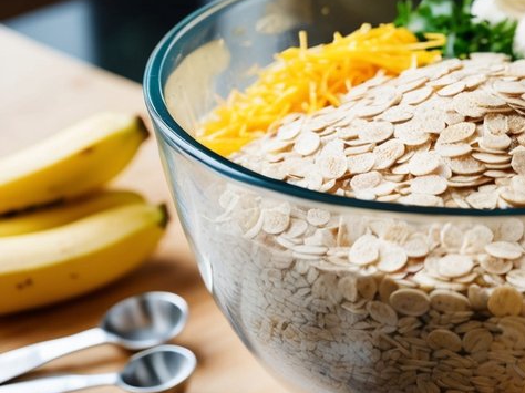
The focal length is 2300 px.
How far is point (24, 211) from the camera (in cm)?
117.0
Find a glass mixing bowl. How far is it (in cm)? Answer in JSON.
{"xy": [479, 309], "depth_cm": 95.1}
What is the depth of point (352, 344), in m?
0.97
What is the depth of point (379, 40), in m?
1.11
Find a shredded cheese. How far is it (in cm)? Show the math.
Location: (314, 81)
Edges: (198, 132), (443, 34)
Size in the image = √((443 - 198)² + (132 - 34)²) = 264 px
Physical size ≈ 12.5 cm
Distance from the camera = focal length · physical size / size in the image = 2300 · 12.5 / 264 = 108.9 cm
